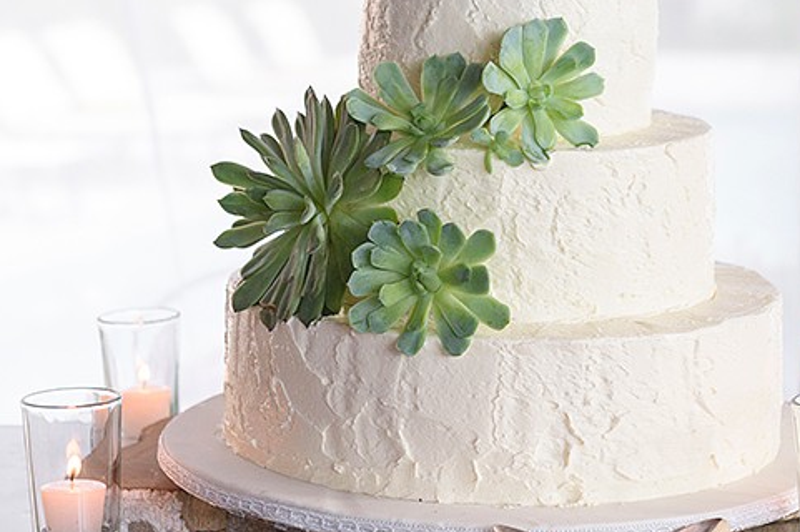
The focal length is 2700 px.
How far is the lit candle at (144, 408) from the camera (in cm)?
153.6
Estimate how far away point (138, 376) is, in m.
1.545
